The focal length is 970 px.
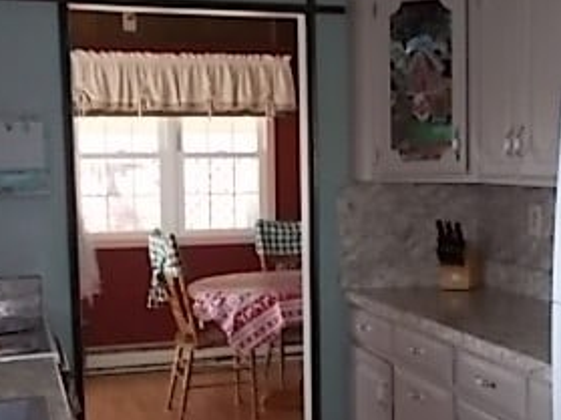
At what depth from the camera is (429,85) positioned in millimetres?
3823

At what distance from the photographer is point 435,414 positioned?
3.28m

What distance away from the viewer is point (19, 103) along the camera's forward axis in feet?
12.6

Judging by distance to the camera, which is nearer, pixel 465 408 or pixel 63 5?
pixel 465 408

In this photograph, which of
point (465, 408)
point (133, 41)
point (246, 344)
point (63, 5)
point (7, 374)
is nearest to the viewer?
point (7, 374)

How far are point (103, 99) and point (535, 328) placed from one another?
14.3 ft

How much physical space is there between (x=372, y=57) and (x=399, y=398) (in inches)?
53.8

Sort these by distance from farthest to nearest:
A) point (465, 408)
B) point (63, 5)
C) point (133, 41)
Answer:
point (133, 41) → point (63, 5) → point (465, 408)

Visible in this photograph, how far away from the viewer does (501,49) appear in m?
3.44

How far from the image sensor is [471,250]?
4.02 metres

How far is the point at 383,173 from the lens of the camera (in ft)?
12.9

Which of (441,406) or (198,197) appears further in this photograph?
(198,197)

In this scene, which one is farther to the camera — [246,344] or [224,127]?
[224,127]

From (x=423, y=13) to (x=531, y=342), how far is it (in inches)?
62.2

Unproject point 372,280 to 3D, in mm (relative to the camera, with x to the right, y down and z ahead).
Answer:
(398, 302, 4146)

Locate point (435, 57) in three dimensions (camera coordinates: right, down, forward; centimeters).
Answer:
(61, -60, 380)

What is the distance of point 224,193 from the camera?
7274 millimetres

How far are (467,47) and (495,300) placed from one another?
0.97m

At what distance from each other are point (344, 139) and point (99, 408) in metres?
2.66

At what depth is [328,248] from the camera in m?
4.14

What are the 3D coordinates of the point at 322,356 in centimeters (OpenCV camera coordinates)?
(18, 63, 416)

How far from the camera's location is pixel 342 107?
4.15 metres

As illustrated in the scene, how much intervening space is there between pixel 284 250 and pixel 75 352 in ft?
10.3
